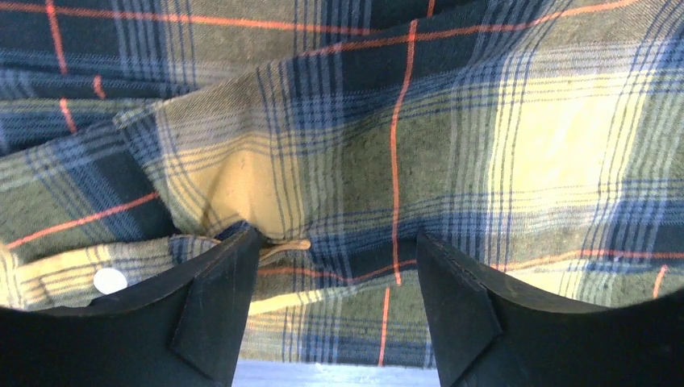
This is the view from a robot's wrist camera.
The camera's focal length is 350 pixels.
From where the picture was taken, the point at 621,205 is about 5.6 in away.
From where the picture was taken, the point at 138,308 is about 2.6 in away.
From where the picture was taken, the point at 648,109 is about 5.1 in away.
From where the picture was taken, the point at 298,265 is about 5.8 in away.
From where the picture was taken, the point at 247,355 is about 7.0 in away.
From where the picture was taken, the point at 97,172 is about 5.0 in away.
